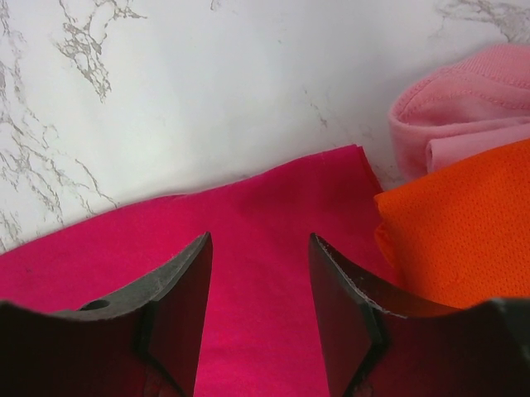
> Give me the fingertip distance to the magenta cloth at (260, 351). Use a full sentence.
The separation between the fingertips and the magenta cloth at (260, 351) measures 82 mm.
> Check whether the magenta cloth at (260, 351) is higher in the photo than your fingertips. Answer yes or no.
No.
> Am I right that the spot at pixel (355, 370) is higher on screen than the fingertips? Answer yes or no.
No.
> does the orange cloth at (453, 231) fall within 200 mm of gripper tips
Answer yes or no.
yes
